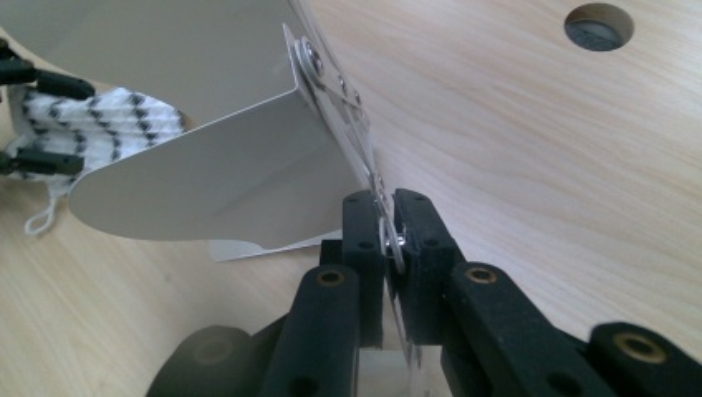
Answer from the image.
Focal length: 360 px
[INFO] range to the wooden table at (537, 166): 25.6 cm
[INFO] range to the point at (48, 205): 31.6 cm
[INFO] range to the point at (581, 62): 27.7 cm
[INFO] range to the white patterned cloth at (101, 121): 29.0 cm
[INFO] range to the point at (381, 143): 28.2 cm
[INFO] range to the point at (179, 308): 26.3 cm
